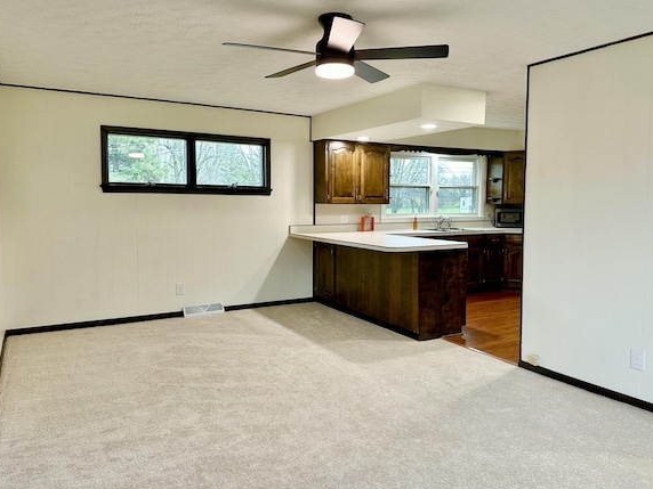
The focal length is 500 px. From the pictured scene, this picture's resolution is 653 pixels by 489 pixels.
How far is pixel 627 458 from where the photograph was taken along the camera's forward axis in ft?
8.05

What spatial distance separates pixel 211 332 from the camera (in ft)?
15.7

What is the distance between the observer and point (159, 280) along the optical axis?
5289mm

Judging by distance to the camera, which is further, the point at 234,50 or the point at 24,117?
the point at 24,117

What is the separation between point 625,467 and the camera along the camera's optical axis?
2.36 m

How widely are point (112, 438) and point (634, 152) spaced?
3.43 meters

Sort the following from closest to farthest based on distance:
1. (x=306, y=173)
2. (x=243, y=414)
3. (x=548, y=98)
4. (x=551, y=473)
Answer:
(x=551, y=473) < (x=243, y=414) < (x=548, y=98) < (x=306, y=173)

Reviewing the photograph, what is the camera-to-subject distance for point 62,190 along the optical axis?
4.76 metres

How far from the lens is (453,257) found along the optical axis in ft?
15.2

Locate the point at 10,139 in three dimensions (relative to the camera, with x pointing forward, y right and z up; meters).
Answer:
(4.49, -2.83, 0.94)

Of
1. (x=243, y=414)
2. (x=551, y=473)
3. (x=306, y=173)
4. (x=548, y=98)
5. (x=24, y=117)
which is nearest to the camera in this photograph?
(x=551, y=473)

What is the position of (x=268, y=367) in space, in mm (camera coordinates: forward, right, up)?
(3804, -437, -934)

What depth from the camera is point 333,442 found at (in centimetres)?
263

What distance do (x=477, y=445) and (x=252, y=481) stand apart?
1161mm

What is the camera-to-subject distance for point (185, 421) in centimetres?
289

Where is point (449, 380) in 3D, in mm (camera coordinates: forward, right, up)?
(3536, 868, -959)

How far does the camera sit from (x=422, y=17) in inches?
109

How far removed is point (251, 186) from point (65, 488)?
398cm

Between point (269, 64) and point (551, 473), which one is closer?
point (551, 473)

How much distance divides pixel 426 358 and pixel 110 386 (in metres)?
2.34

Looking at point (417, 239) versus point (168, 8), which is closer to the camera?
point (168, 8)

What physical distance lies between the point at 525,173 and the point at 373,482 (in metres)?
2.55

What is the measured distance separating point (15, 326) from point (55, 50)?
2.61 m
